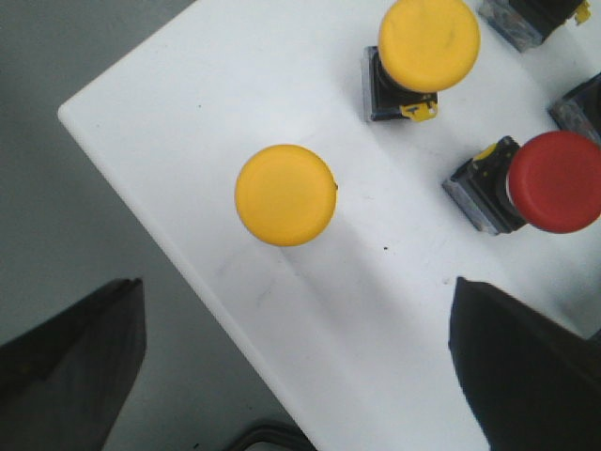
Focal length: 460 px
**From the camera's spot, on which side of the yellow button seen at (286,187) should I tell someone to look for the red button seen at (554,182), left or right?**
Right.

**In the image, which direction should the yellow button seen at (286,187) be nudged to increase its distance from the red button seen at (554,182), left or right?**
Left.

